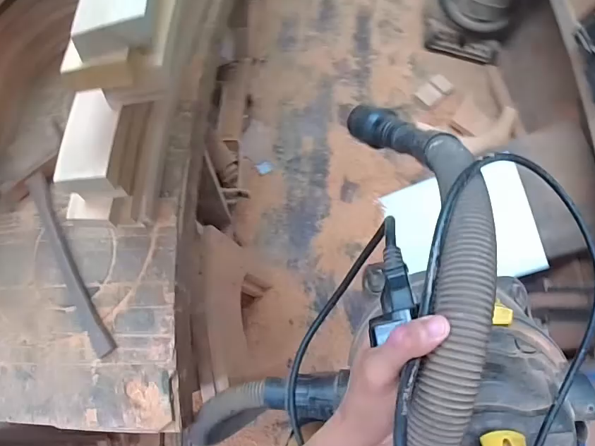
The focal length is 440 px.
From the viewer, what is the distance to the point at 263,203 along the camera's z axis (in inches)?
57.56

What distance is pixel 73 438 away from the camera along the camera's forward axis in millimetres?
879

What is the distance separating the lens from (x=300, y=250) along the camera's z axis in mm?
1449

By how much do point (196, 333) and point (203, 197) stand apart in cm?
38.6

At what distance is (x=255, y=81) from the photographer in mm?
1560

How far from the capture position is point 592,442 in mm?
611

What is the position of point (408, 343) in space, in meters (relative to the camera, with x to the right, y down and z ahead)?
(0.065, 0.072, 0.245)

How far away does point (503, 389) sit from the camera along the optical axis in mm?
360

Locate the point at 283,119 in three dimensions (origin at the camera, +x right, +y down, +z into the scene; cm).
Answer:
(-6.4, -37.4, 156.0)

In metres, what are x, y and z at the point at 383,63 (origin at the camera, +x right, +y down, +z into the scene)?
(0.311, -0.658, 1.678)

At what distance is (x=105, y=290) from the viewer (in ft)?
1.88

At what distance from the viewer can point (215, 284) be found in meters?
0.93

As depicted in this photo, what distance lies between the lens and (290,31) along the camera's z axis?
1683 mm
